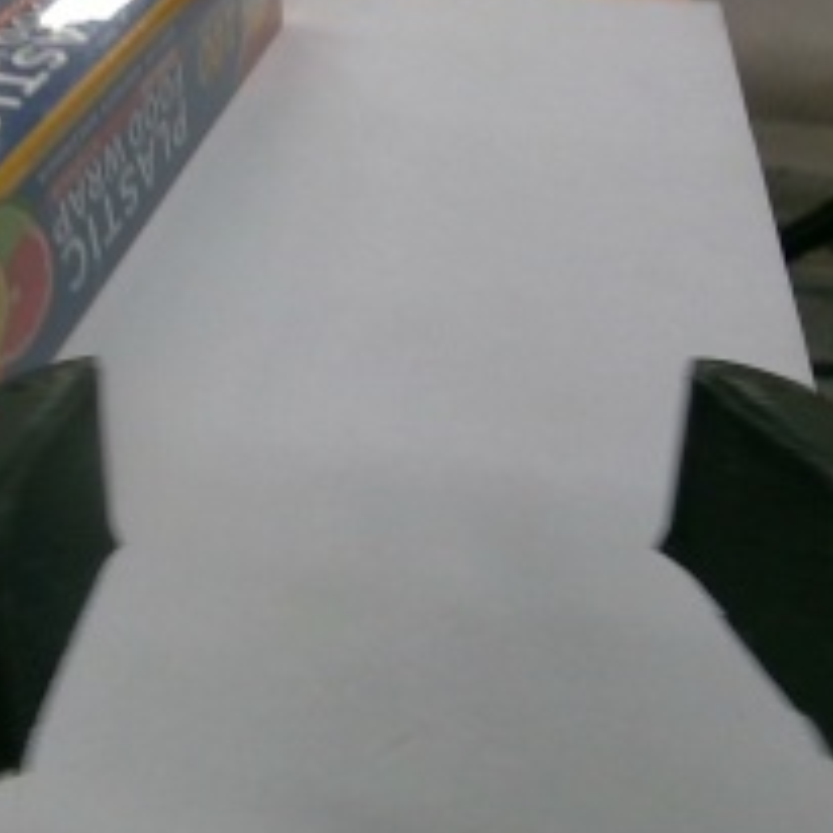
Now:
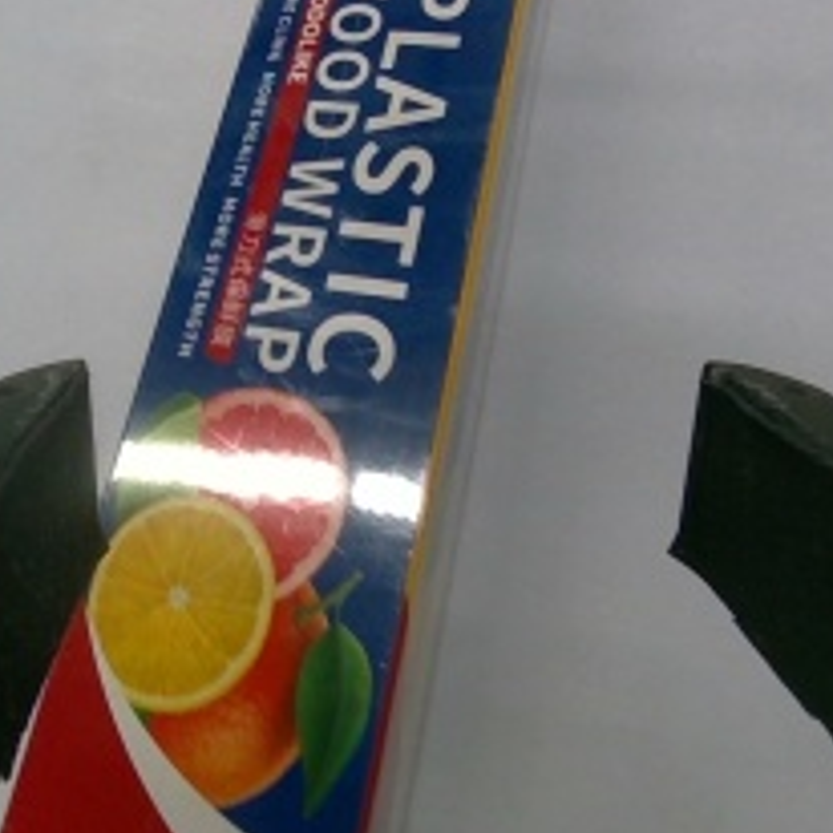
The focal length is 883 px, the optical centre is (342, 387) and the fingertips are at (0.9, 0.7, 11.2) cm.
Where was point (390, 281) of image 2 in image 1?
[11, 98]
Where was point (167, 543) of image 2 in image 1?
out of view
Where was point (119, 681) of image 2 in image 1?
out of view
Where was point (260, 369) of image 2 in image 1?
out of view
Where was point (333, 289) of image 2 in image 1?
out of view
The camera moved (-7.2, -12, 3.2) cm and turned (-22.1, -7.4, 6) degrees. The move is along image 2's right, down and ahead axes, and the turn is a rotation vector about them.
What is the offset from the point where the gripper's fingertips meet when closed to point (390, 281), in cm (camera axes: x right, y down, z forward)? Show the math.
In image 1: (11, 98)
Lens distortion: small
With the camera's turn undone = (11, 98) rotated by (22.1, 7.4, -6) degrees = (26, -290)
Disparity in y = -290 − 281 = -571 px
Pixels from centre = -290 − 387 = -677 px
Depth = (focal length × move down − pixels from centre × move ahead) ÷ disparity = (883 × (-12) − (-677) × 3.2) ÷ (-571) = (-10596 − (-2166.4)) ÷ (-571) = -8429.6 ÷ (-571) = 14.8 cm
Right of the camera = (x − centre x) × depth ÷ focal length = (390 − 342) × 14.8 ÷ 883 = 0.8 cm
Down from the camera = (y − centre y) × depth ÷ focal length = (281 − 387) × 14.8 ÷ 883 = -1.8 cm
From the fingertips = (right, down, depth) − fingertips = (0.8, -1.8, 14.8) − (0.9, 0.7, 11.2) = (-0.1, -2.5, 3.6) cm
Between the fingers? no
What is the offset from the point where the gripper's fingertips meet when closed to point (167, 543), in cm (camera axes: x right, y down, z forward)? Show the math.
In image 1: out of view, so can't triangulate
Depth by eye ≈ 13.5 cm
Right of the camera = (x − centre x) × depth ÷ focal length = (167 − 342) × 13.5 ÷ 883 = -2.7 cm
Down from the camera = (y − centre y) × depth ÷ focal length = (543 − 387) × 13.5 ÷ 883 = 2.4 cm
From the fingertips = (right, down, depth) − fingertips = (-2.7, 2.4, 13.5) − (0.9, 0.7, 11.2) = (-3.6, 1.7, 2.3) cm
Between the fingers? no
